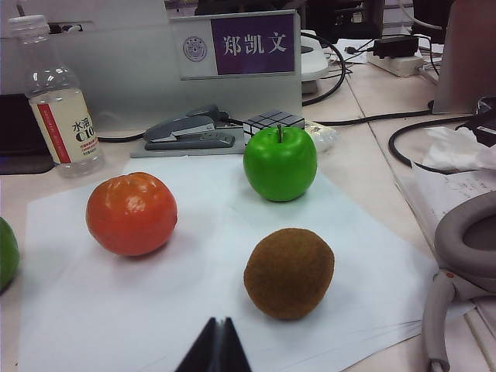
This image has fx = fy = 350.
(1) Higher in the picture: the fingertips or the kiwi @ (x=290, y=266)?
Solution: The kiwi @ (x=290, y=266).
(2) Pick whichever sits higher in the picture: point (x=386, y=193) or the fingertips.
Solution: Point (x=386, y=193).
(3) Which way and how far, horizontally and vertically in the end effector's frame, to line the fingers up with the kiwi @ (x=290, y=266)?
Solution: Right: 31 mm, down: 86 mm.
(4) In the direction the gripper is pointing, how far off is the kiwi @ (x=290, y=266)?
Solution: 108 mm.
